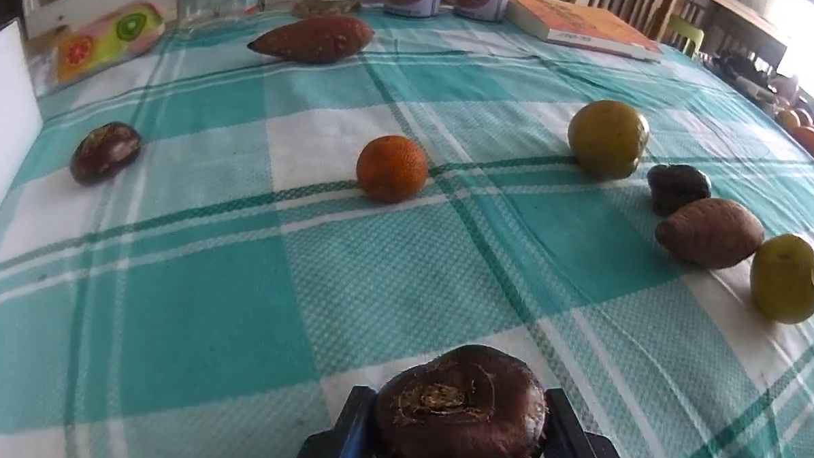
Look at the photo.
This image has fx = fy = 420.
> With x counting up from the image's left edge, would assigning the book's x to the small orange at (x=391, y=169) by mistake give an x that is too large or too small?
Too large
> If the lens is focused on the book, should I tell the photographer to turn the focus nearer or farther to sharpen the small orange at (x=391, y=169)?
Nearer
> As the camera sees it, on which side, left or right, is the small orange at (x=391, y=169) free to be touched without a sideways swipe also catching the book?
Left
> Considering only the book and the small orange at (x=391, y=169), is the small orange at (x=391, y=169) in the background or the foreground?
The foreground
